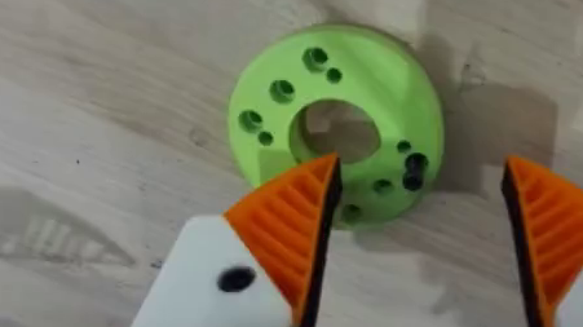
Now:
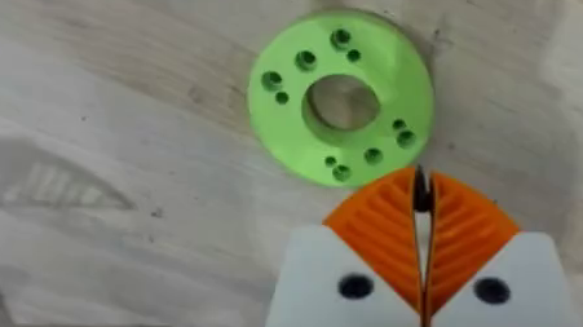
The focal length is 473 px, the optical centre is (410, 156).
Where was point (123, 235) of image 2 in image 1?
[123, 288]
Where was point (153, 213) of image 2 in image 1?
[152, 264]
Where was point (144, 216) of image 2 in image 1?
[143, 267]
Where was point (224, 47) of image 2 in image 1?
[227, 84]
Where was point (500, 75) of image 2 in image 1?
[542, 114]
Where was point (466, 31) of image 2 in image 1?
[500, 64]
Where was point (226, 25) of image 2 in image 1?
[229, 60]
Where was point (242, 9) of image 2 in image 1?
[246, 43]
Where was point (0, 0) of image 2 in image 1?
out of view
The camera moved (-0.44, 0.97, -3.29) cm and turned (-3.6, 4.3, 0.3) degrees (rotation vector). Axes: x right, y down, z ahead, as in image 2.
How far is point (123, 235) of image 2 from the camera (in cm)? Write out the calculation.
Match in image 1: (123, 288)
Lens distortion: small
Without the rotation = (123, 288) rotated by (3.6, -4.3, -0.3) degrees = (78, 264)
Disparity in x = 78 - 123 = -45 px
Pixels from centre = 78 - 410 = -332 px
Depth = (focal length * move right - pixels from centre * move ahead) / disparity = (473 * (-0.44) - (-332) * (-3.29)) / (-45) = (-208.12 - 1092.28) / (-45) = -1300.4 / (-45) = 28.9 cm
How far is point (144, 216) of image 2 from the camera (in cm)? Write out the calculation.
Match in image 1: (143, 267)
Lens distortion: small
Without the rotation = (143, 267) rotated by (3.6, -4.3, -0.3) degrees = (99, 242)
Disparity in x = 99 - 144 = -45 px
Pixels from centre = 99 - 410 = -311 px
Depth = (focal length * move right - pixels from centre * move ahead) / disparity = (473 * (-0.44) - (-311) * (-3.29)) / (-45) = (-208.12 - 1023.19) / (-45) = -1231.31 / (-45) = 27.4 cm
